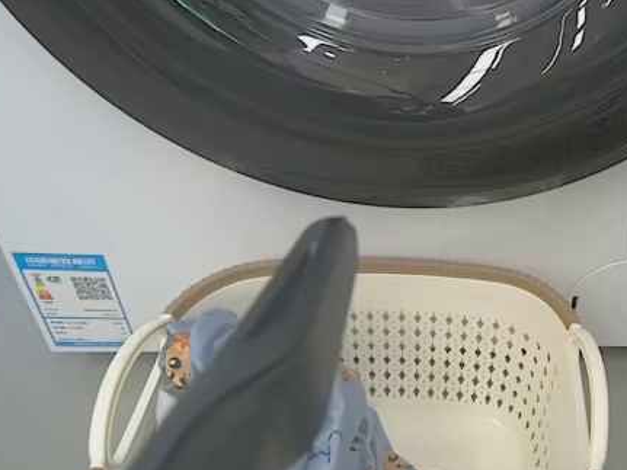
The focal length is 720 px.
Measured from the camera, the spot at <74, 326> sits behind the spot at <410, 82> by 21.9 centimeters.
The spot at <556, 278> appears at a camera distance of 55.3 centimeters.
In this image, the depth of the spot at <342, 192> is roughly 47.2 centimeters.
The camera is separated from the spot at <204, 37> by 42.8 centimeters.
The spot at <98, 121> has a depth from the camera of 49.7 centimeters.
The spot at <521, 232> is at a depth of 52.1 centimeters.
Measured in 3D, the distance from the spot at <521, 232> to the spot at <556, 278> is 6.1 centimeters.
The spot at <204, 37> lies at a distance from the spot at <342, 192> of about 12.6 centimeters.
